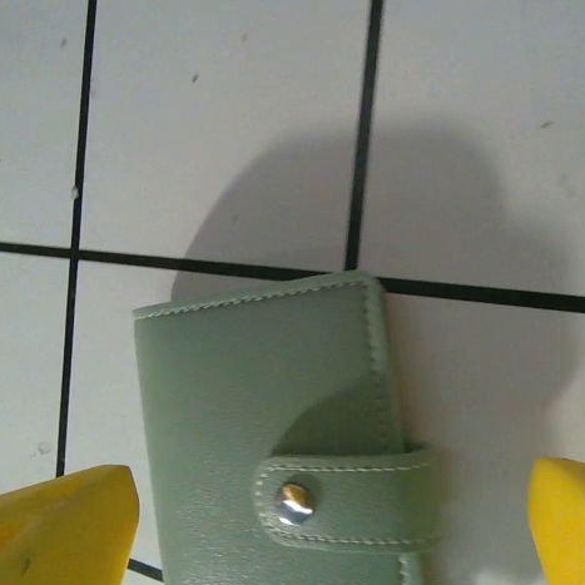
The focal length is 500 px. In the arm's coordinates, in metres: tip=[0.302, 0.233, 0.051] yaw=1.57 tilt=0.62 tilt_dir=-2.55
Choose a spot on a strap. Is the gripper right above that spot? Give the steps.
Strap: pixel (373, 501)
Spot straight below the gripper: (362, 460)
Gap right in the picture ≈ 0.002 m
Gap up in the picture ≈ -0.009 m
Picture right, in the arm's axes = (cos(yaw), sin(yaw)) = (cos(1.57), sin(1.57)) = (0.001, 1.000)
Picture up, in the arm's axes = (-sin(yaw), cos(yaw)) = (-1.000, 0.001)
Move = gap right · picture right + gap up · picture up = 0.002 · (0.001, 1.000) + (-0.009) · (-1.000, 0.001) = (0.009, 0.002) m
Target = tip + move = (0.302, 0.233) + (0.009, 0.002) = (0.311, 0.235) m
Length of the move = √(0.009² + 0.002²) = 0.009 m
Lined up (within 0.02 m)? 0.009 < 0.02, so yes
